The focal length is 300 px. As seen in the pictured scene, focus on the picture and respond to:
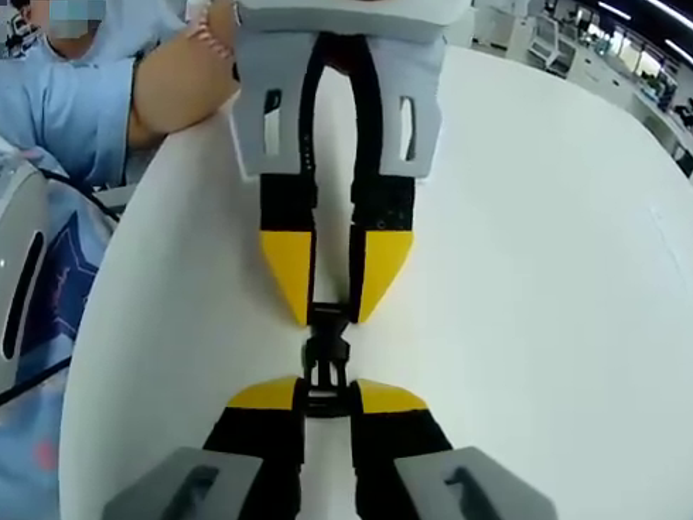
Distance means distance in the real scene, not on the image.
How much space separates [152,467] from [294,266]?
125 mm

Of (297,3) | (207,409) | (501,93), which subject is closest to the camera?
(297,3)

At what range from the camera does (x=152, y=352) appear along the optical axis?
12.8 cm

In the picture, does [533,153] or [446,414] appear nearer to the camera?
[446,414]

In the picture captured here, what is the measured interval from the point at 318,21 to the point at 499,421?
0.191m

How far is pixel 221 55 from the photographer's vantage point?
17.6 centimetres

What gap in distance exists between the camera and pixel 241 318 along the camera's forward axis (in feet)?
0.472

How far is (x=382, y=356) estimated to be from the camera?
13.8 cm

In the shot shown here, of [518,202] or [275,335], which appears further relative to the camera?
[518,202]

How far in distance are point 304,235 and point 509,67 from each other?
0.616 meters

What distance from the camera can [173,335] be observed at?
13.5 cm

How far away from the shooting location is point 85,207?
172 mm

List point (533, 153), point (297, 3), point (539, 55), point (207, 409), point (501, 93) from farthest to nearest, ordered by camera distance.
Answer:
point (539, 55) > point (501, 93) > point (533, 153) > point (207, 409) > point (297, 3)

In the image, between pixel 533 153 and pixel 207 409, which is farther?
pixel 533 153

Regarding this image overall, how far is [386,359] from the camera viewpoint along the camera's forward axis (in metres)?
0.137

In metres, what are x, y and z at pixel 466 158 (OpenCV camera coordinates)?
(0.104, -0.086, 0.232)

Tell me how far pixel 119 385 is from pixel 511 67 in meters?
0.740

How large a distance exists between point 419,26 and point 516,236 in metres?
0.155

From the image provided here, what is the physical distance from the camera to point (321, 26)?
3.30 inches

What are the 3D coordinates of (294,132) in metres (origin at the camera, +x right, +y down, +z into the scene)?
(-0.020, -0.050, 0.107)

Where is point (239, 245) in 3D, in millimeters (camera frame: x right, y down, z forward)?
(-63, -9, 169)

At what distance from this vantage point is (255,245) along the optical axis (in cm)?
17.0

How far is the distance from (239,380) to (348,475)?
0.067 m
